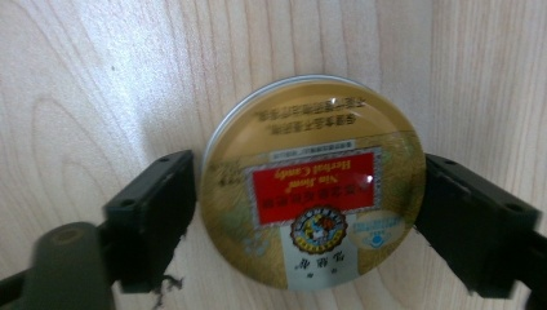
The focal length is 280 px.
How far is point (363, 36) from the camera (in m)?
0.093
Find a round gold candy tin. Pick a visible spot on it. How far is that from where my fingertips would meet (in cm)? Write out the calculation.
Where the fingertips would meet: at (295, 171), depth ≈ 11.2 cm
Round gold candy tin: at (314, 167), depth ≈ 8.2 cm
Ahead = object depth - fingertip depth = 8.2 - 11.2 = -3.0 cm
Right of the fingertips ≈ 0.3 cm
Down from the fingertips ≈ -0.3 cm
Straight-line distance = √(ahead² + right² + down²) = √((-3.0)² + 0.3² + (-0.3)²) = 3.0 cm
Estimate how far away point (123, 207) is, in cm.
6.1
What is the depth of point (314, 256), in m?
0.093
